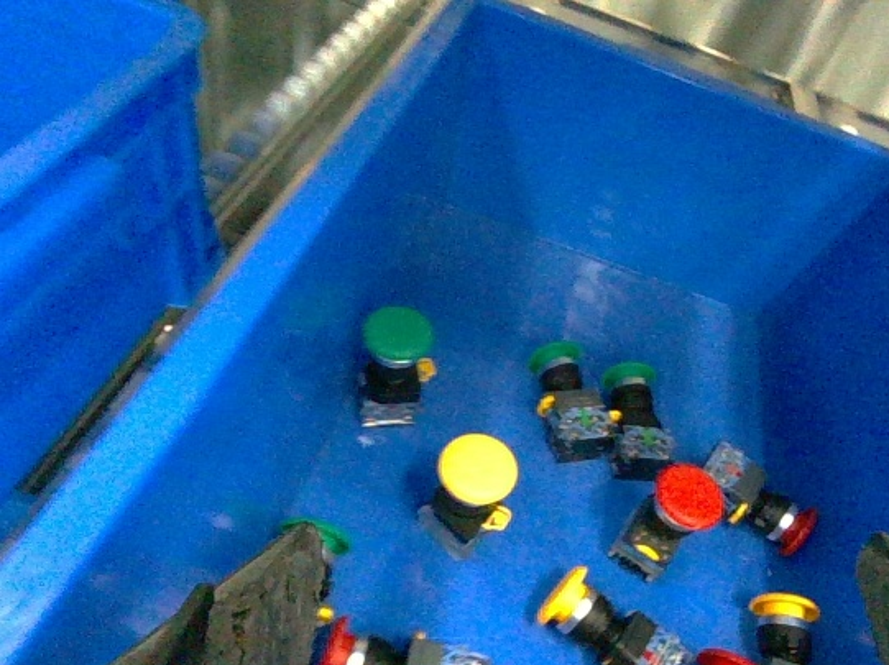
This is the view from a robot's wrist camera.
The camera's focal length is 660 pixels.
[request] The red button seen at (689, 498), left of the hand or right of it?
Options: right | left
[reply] right
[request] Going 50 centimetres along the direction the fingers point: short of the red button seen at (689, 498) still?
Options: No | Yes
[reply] No
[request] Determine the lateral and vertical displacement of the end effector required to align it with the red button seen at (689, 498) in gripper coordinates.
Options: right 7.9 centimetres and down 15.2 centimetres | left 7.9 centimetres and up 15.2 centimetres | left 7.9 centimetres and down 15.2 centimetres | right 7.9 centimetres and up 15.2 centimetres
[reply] right 7.9 centimetres and down 15.2 centimetres
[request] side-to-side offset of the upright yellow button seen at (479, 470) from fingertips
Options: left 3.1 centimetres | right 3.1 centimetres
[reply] left 3.1 centimetres
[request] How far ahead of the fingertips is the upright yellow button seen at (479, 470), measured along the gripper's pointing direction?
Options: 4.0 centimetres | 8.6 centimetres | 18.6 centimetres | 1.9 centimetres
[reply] 18.6 centimetres
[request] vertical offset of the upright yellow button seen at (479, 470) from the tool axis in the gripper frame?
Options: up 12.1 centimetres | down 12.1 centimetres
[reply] down 12.1 centimetres
